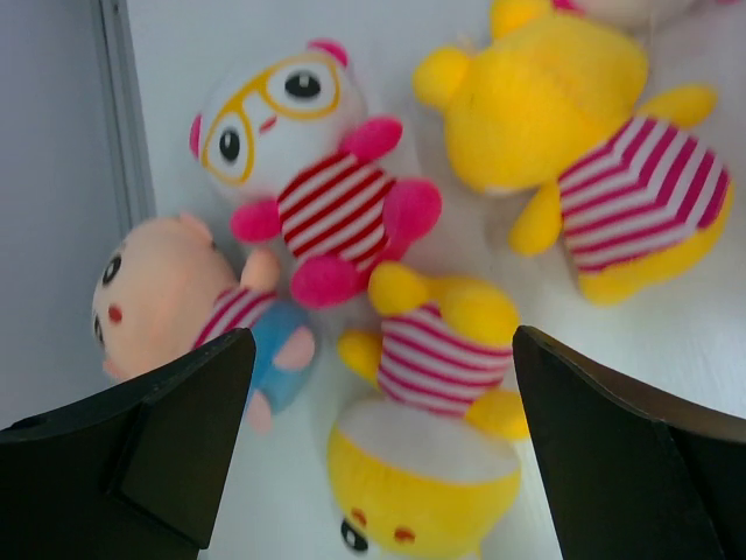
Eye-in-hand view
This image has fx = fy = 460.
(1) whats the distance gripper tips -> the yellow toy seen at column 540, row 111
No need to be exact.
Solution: Roughly 17 cm
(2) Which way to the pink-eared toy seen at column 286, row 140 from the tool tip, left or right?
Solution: Left
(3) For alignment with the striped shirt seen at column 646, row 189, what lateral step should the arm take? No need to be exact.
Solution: Right by 13 cm
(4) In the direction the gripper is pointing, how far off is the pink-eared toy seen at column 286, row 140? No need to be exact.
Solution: Roughly 17 cm
